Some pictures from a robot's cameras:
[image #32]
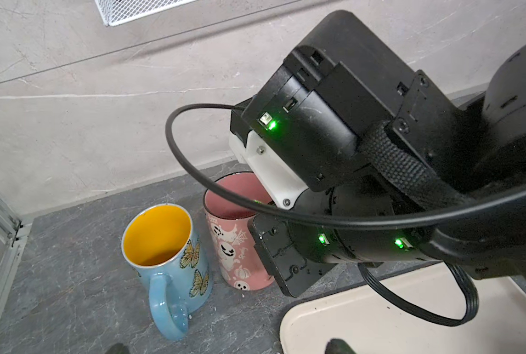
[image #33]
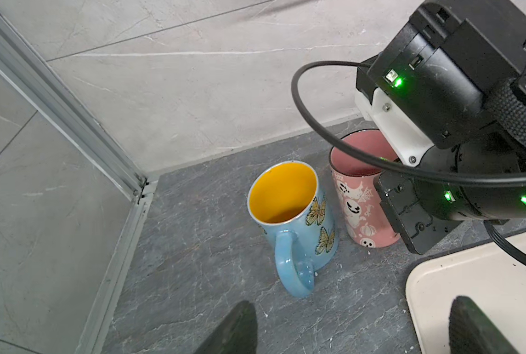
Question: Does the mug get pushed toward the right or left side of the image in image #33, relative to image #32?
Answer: right

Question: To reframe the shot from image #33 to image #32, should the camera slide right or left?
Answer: right

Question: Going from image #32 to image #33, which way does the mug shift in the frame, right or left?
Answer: right

